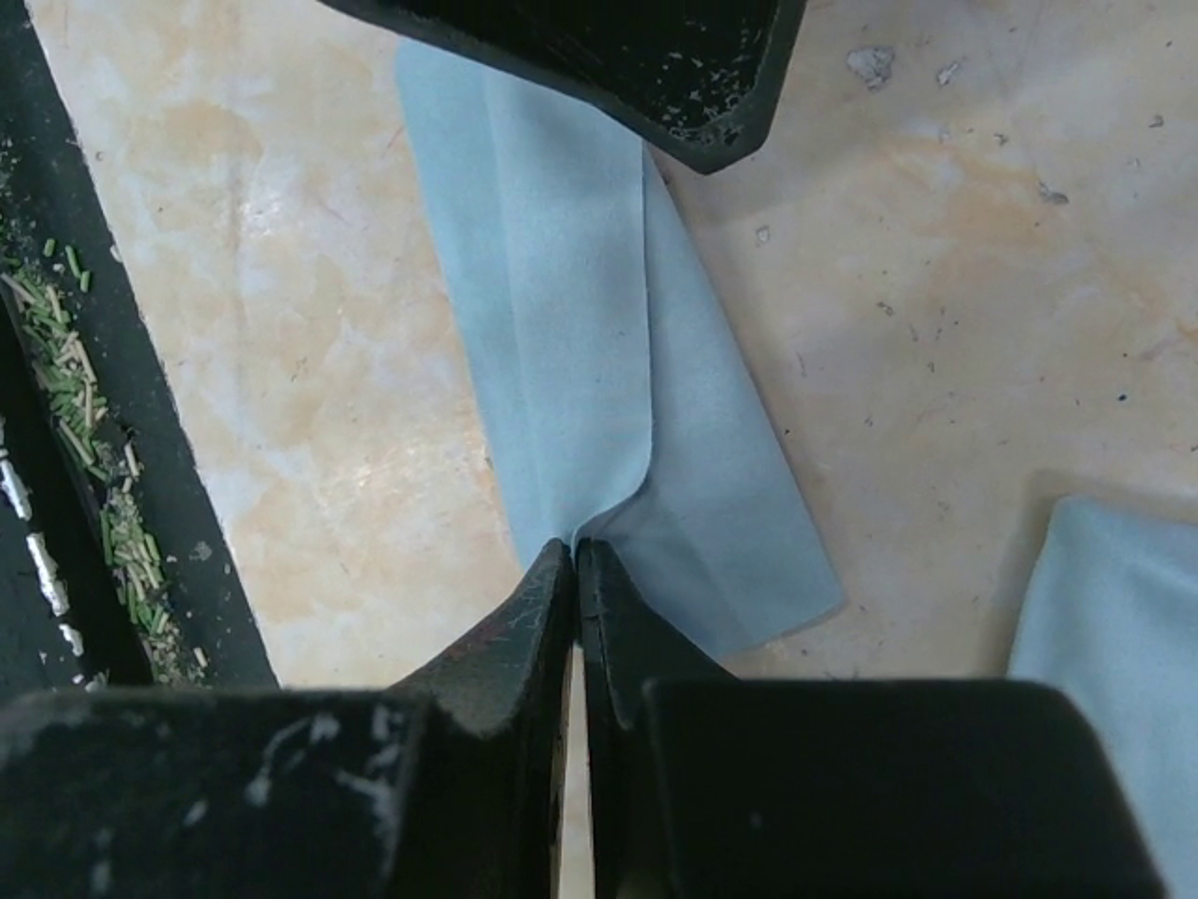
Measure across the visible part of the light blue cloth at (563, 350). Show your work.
Physical span ≈ 5.3 cm
Edges: (476, 388), (710, 288)
Apparent span = √((710 - 476)² + (388 - 288)²) = 254 px
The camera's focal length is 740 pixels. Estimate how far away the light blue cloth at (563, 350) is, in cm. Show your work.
Distance from the camera = focal length × physical span / apparent span = 740 × 5.3 / 254 = 15.4 cm
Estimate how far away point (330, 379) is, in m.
0.16
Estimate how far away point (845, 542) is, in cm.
14.8
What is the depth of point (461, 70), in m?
0.15
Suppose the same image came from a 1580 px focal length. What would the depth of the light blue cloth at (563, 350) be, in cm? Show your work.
Distance from the camera = focal length × physical span / apparent span = 1580 × 5.3 / 254 = 33.0 cm
